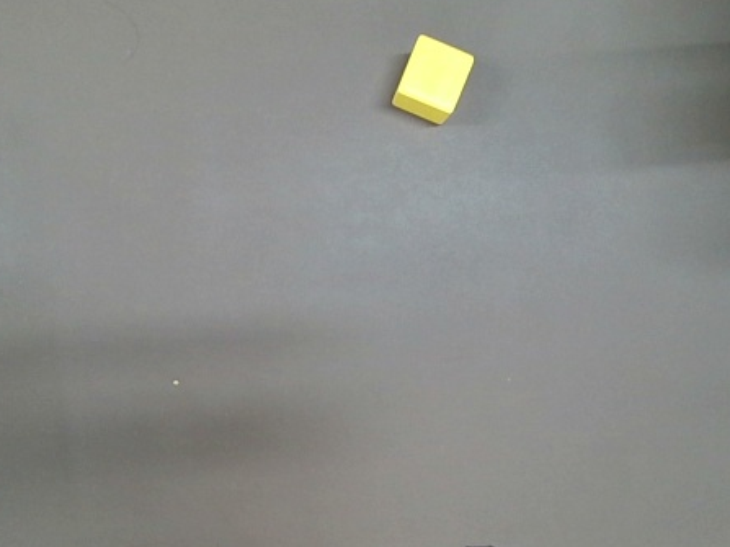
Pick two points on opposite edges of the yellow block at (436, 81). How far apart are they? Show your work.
Real size: about 4.8 cm
Edges: (406, 69), (460, 92)
Size in the image = sqrt((460 - 406)^2 + (92 - 69)^2) = 59 px
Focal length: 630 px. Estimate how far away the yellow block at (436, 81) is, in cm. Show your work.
Distance from the camera = focal length * real size / size in the image = 630 * 4.8 / 59 = 51.3 cm
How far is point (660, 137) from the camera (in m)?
0.561
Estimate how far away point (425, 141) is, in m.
0.566
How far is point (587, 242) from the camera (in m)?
0.573
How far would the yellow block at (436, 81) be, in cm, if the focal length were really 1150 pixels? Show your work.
Distance from the camera = focal length * real size / size in the image = 1150 * 4.8 / 59 = 93.6 cm
